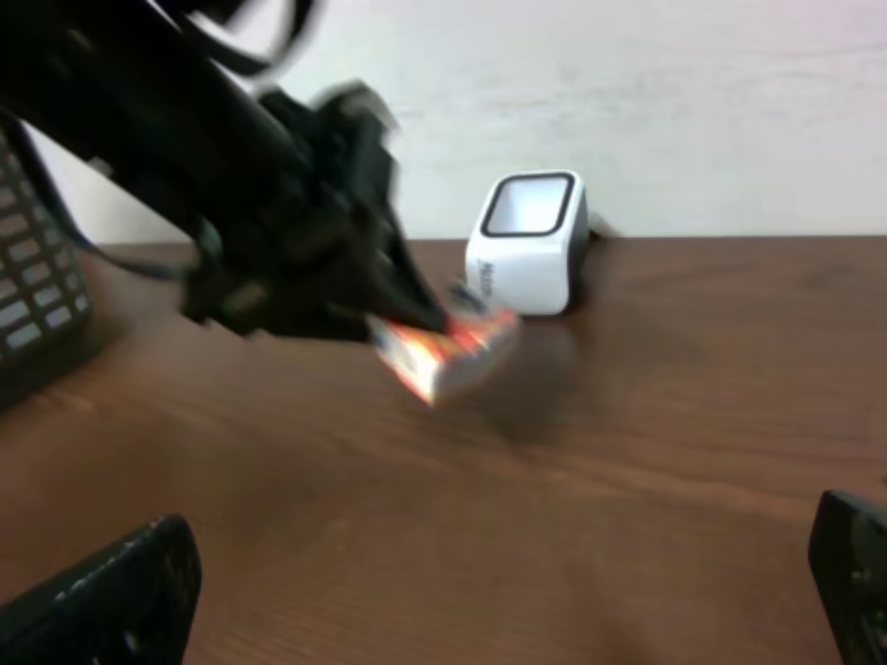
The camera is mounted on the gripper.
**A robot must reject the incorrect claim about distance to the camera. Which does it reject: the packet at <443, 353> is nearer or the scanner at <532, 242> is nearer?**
the scanner is nearer

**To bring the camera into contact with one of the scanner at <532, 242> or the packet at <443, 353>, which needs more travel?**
the scanner

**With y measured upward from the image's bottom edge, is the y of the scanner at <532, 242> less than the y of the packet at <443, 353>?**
no

